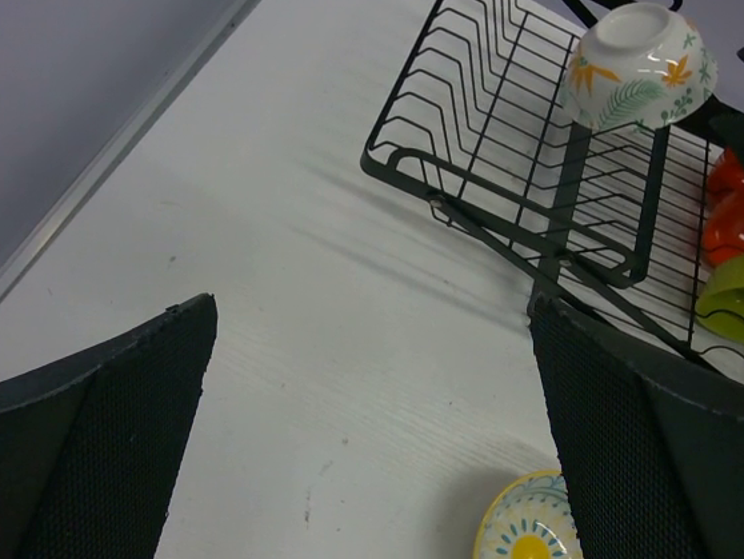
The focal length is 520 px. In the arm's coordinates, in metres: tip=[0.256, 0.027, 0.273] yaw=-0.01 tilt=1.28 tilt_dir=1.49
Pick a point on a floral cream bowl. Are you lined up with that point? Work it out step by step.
Floral cream bowl: pixel (528, 527)
Where the gripper would land if lowered vertically: (302, 427)
Error right in the image ≈ 0.170 m
Error up in the image ≈ -0.069 m
Image right, in the arm's axes = (cos(yaw), sin(yaw)) = (cos(-0.01), sin(-0.01)) = (1.000, -0.010)
Image up, in the arm's axes = (-sin(yaw), cos(yaw)) = (0.010, 1.000)
Move = error right · image right + error up · image up = 0.170 · (1.000, -0.010) + (-0.069) · (0.010, 1.000) = (0.169, -0.071) m
Goal = tip + move = (0.256, 0.027) + (0.169, -0.071) = (0.425, -0.044) m
Length of the move = √(0.169² + (-0.071)²) = 0.183 m
Lined up (within 0.02 m)? 0.183 ≥ 0.02, so no
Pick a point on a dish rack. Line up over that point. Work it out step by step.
Dish rack: pixel (596, 214)
Where the gripper would land if lowered vertically: (302, 427)
Error right in the image ≈ 0.274 m
Error up in the image ≈ 0.205 m
Image right, in the arm's axes = (cos(yaw), sin(yaw)) = (cos(-0.01), sin(-0.01)) = (1.000, -0.010)
Image up, in the arm's axes = (-sin(yaw), cos(yaw)) = (0.010, 1.000)
Move = error right · image right + error up · image up = 0.274 · (1.000, -0.010) + 0.205 · (0.010, 1.000) = (0.276, 0.202) m
Goal = tip + move = (0.256, 0.027) + (0.276, 0.202) = (0.532, 0.229) m
Length of the move = √(0.276² + 0.202²) = 0.342 m
Lined up before the move (within 0.02 m)? 0.342 ≥ 0.02, so no
